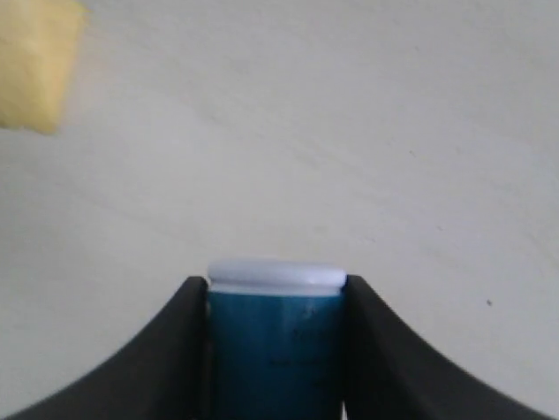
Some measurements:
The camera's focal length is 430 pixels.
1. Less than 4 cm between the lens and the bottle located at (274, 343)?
No.
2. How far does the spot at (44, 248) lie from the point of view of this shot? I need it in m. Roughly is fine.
About 0.21 m.
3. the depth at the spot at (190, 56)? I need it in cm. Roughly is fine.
About 22 cm.
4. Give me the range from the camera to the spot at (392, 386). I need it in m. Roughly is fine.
About 0.07 m.
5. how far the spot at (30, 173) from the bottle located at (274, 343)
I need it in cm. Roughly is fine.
About 18 cm.
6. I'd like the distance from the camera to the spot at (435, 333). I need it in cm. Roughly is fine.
About 19 cm.
